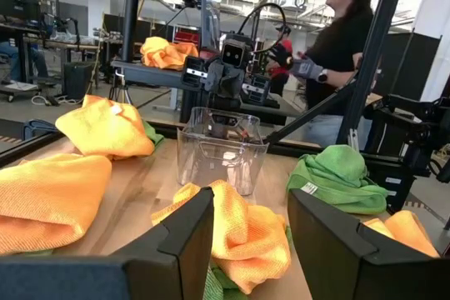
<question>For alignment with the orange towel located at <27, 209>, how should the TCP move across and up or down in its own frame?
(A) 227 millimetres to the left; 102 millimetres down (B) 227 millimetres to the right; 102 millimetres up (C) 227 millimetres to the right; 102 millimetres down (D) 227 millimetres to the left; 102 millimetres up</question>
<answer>(A) 227 millimetres to the left; 102 millimetres down</answer>
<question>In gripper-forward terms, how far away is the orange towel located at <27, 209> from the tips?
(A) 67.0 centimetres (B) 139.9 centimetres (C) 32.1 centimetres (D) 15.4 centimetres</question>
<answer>(D) 15.4 centimetres</answer>
